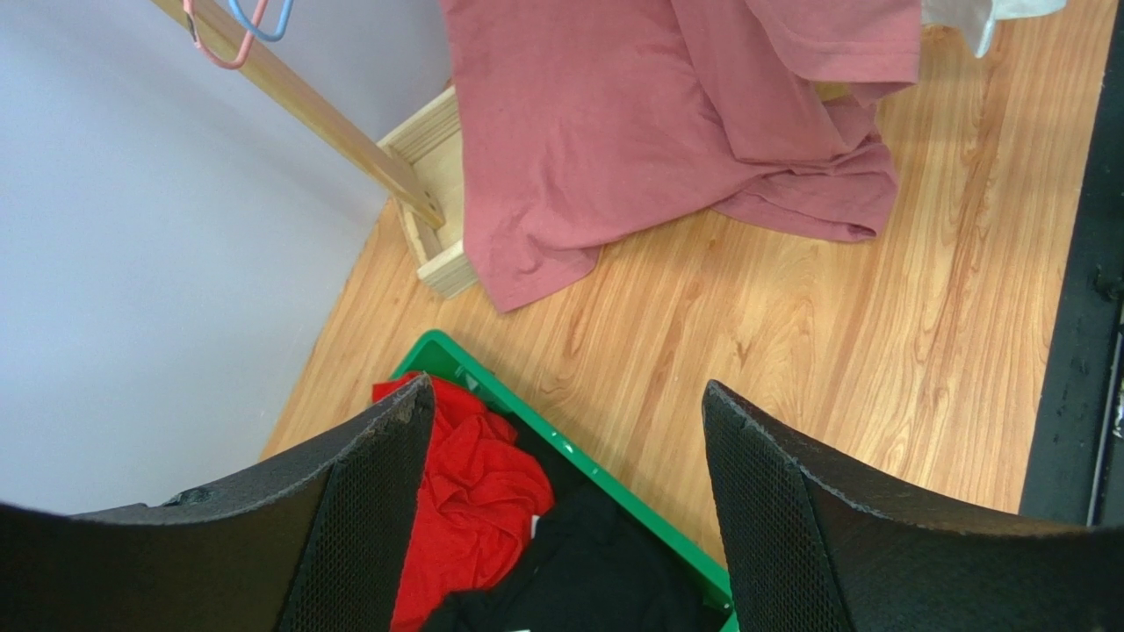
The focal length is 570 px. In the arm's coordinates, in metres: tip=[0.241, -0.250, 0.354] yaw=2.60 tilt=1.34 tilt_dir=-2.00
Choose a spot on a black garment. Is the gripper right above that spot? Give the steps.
Black garment: pixel (594, 580)
Going straight down, the gripper lands at: (763, 521)
Offset right in the picture ≈ -0.121 m
Offset up in the picture ≈ -0.043 m
Picture right, in the arm's axes = (cos(yaw), sin(yaw)) = (cos(2.60), sin(2.60)) = (-0.857, 0.516)
Picture up, in the arm's axes = (-sin(yaw), cos(yaw)) = (-0.516, -0.857)
Move = offset right * picture right + offset up * picture up = -0.121 * (-0.857, 0.516) + (-0.043) * (-0.516, -0.857) = (0.126, -0.026) m
Goal = tip + move = (0.241, -0.250) + (0.126, -0.026) = (0.367, -0.276) m
Length of the move = sqrt(0.126^2 + (-0.026)^2) = 0.129 m
Lined up (within 0.02 m)? 0.129 >= 0.02, so no
